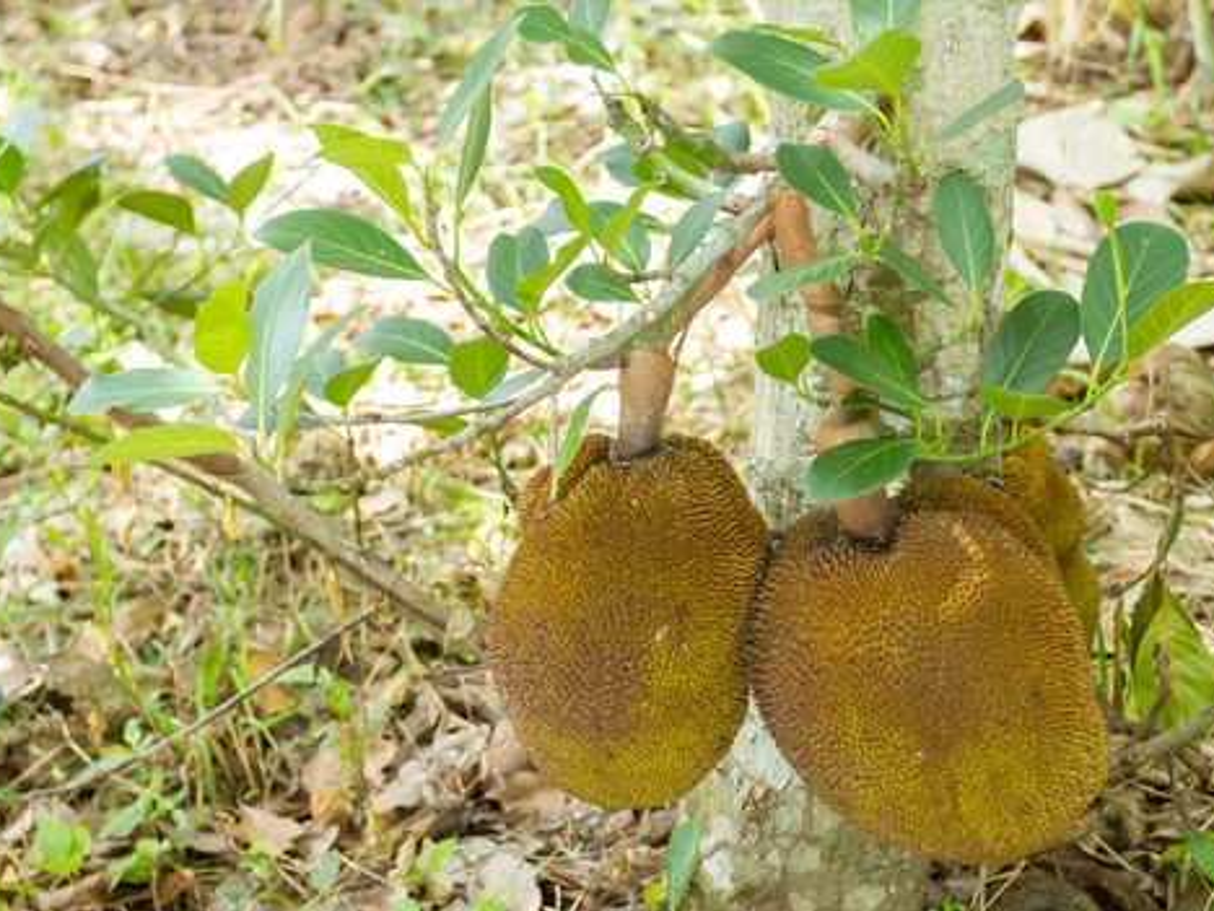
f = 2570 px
[request] Determine the physical width of the jackfruit at column 629, row 621. I need it in m.
[reply] 0.21 m.
[request] Guess the length of the green leaf at column 278, row 330. I need it in m.
[reply] 0.14 m.
[request] Report the longest visible dimension of the jackfruit at column 629, row 621. I need it in m.
[reply] 0.31 m.
[request] Estimate how far the jackfruit stem at column 800, row 255 lies from the thin branch at column 618, row 338 in the physical scene. I need it in m.
[reply] 0.20 m.
